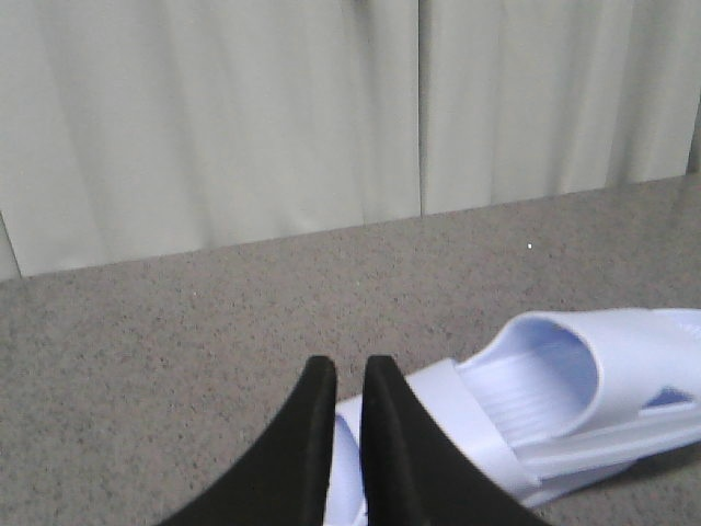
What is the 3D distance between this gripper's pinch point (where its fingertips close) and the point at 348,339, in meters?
0.341

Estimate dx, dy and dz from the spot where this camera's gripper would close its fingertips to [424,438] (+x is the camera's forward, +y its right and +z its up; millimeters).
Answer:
(-35, 11, 3)

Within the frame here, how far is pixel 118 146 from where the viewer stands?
0.516m

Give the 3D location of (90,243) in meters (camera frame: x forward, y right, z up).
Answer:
(0.552, -0.265, -0.002)

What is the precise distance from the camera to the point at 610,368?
280 mm

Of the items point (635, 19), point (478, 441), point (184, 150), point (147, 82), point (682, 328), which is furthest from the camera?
point (635, 19)

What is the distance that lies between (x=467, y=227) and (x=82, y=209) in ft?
1.339

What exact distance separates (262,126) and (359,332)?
23.6 cm

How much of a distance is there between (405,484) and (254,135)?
515 millimetres

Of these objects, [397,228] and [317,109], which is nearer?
[317,109]

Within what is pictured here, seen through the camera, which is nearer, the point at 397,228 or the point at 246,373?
the point at 246,373

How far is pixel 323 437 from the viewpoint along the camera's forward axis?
0.265ft

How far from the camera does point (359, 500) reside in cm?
27.8

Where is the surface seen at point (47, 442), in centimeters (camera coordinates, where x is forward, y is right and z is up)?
(36.7, -20.4, -13.5)

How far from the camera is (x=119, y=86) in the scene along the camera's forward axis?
49.4cm

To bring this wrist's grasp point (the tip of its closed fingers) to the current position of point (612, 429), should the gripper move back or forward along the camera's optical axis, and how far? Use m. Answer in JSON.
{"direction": "forward", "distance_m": 0.167}

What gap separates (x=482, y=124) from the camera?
24.26 inches

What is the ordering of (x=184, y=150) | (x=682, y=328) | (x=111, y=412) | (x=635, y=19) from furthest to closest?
(x=635, y=19)
(x=184, y=150)
(x=111, y=412)
(x=682, y=328)

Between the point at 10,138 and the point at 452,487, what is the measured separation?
0.537 meters

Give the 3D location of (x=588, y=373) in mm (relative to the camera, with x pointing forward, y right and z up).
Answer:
(343, 150, -83)

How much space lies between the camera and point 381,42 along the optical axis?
0.541 m

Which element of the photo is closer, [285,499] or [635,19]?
[285,499]

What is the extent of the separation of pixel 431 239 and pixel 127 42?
14.00 inches

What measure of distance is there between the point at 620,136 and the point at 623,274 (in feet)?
0.795

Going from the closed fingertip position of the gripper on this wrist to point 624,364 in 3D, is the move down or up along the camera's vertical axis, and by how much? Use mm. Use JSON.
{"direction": "down", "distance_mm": 31}

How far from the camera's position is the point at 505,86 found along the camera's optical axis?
60.9cm

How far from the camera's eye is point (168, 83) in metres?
0.508
